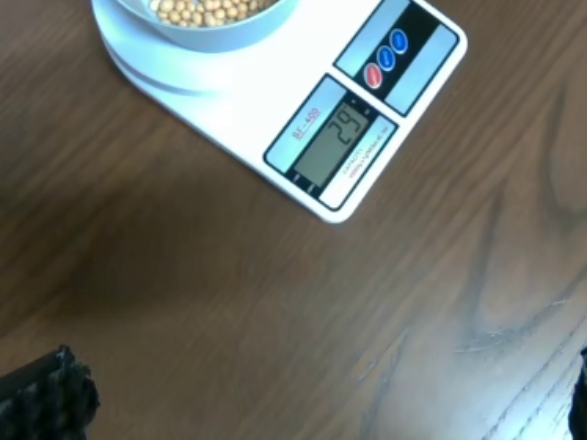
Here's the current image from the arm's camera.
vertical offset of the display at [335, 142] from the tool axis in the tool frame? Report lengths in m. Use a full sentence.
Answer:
For the arm to point straight at the display at [335, 142], its up/down shift in gripper coordinates is 0.027 metres down.
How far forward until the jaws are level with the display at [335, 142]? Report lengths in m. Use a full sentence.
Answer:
Counting only the direction the gripper points, the display at [335, 142] is ahead of the jaw tips by 0.221 metres.
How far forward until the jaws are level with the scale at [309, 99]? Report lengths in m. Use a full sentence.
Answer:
Counting only the direction the gripper points, the scale at [309, 99] is ahead of the jaw tips by 0.233 metres.
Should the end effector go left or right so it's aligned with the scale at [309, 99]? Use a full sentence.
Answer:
To reach the scale at [309, 99], the hand has to go left.
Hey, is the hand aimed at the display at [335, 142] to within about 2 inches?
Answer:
yes
